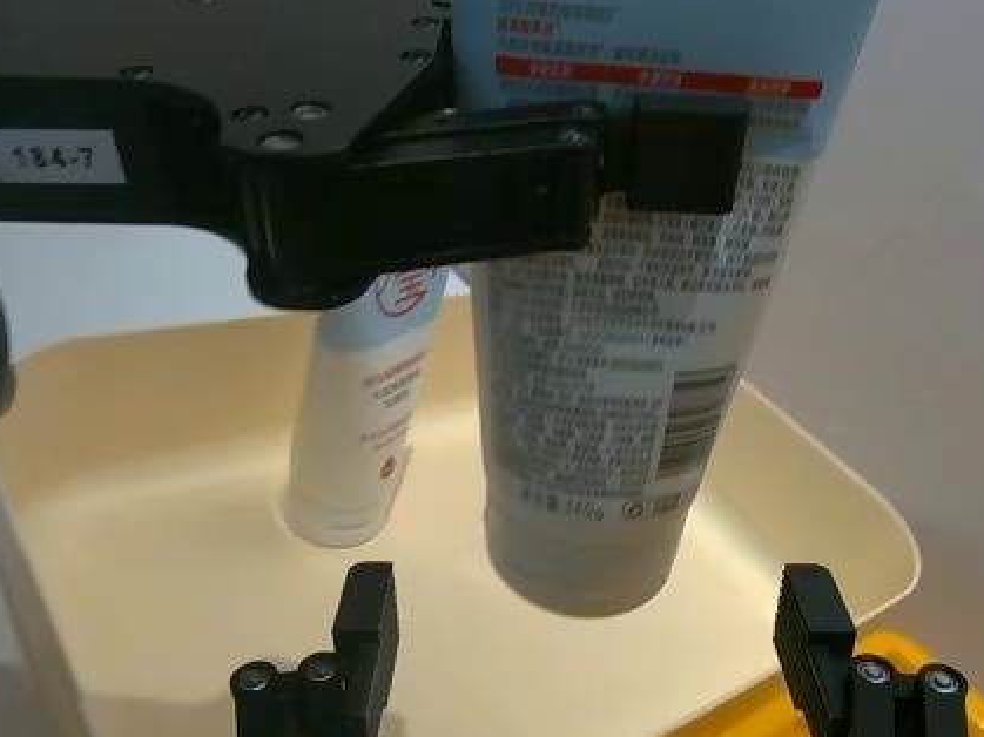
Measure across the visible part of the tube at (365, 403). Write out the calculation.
True size ≈ 4.7 cm
Endpoints: (305, 391), (413, 414)
Apparent size = √((413 − 305)² + (414 − 391)²) = 110 px
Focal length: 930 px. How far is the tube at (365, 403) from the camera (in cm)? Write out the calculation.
Depth = focal length × true size ÷ apparent size = 930 × 4.7 ÷ 110 = 39.7 cm
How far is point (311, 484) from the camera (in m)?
0.402
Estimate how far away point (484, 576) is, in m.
0.435
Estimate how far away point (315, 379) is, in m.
0.369
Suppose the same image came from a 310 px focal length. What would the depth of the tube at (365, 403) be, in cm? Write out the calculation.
Depth = focal length × true size ÷ apparent size = 310 × 4.7 ÷ 110 = 13.2 cm
